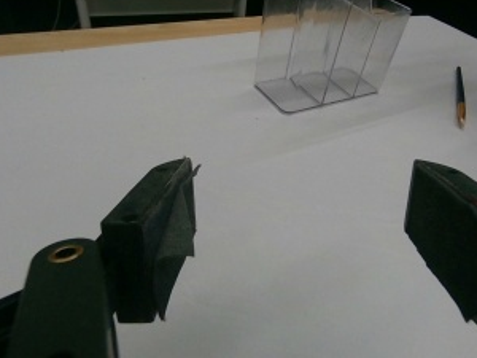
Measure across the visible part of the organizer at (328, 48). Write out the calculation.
Physical span ≈ 13.3 cm
Edge pixels: (259, 44), (398, 44)
Apparent span = 398 - 259 = 139 px
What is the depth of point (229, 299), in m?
0.178
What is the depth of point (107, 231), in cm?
6.8
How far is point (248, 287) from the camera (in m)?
0.185
